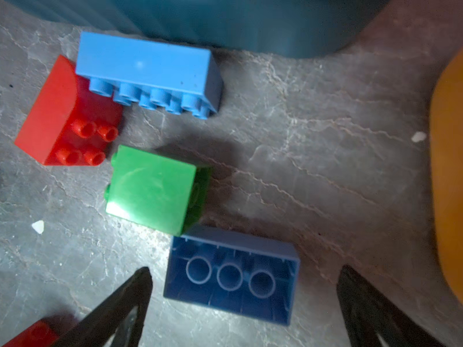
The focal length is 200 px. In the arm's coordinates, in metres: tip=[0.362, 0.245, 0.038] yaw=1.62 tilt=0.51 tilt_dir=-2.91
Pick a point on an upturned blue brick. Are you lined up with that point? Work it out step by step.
Upturned blue brick: at (231, 276)
Going straight down, the gripper lands at: (240, 275)
Error right in the picture ≈ -0.004 m
Error up in the picture ≈ -0.003 m
Picture right, in the arm's axes = (cos(yaw), sin(yaw)) = (cos(1.62), sin(1.62)) = (-0.049, 0.999)
Picture up, in the arm's axes = (-sin(yaw), cos(yaw)) = (-0.999, -0.049)
Move = error right × picture right + error up × picture up = -0.004 × (-0.049, 0.999) + (-0.003) × (-0.999, -0.049) = (0.003, -0.004) m
New position = tip + move = (0.362, 0.245) + (0.003, -0.004) = (0.365, 0.241) m
Distance to move = √(0.003² + (-0.004)²) = 0.005 m
Lined up (within 0.02 m)? 0.005 < 0.02, so yes
